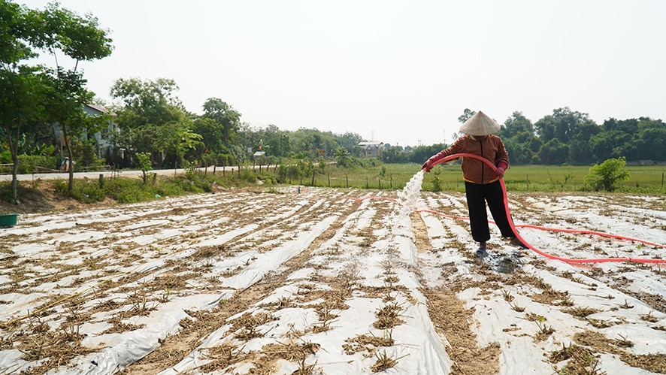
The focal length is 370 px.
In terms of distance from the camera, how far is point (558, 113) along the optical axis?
77.6m

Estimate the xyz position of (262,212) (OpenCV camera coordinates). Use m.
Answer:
(-2.09, 0.74, 10.95)

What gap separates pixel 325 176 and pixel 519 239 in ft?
95.7

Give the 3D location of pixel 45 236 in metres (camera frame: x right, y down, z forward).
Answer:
(-5.34, 0.91, 6.84)

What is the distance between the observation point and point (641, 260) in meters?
4.01

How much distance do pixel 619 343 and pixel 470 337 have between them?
2.90 feet

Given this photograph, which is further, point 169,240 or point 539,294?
point 169,240

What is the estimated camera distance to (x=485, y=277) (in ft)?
12.6

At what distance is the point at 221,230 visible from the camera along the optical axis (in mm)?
7789

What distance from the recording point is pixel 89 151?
923 inches

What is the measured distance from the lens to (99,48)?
11398mm

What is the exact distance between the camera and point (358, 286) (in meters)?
3.70

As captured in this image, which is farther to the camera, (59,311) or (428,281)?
(428,281)

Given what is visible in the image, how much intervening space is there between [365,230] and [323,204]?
21.0ft

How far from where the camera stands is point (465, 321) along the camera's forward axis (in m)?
3.01

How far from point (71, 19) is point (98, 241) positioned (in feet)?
26.4

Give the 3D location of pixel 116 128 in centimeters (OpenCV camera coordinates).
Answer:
(-2055, -563, 3494)

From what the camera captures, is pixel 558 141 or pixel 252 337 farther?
pixel 558 141

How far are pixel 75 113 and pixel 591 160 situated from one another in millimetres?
58989

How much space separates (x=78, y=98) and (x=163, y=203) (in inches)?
164

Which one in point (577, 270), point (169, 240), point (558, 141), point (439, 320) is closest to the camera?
point (439, 320)

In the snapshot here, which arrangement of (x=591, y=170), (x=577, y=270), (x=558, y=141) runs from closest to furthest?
(x=577, y=270), (x=591, y=170), (x=558, y=141)

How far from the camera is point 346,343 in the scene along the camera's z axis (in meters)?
2.40
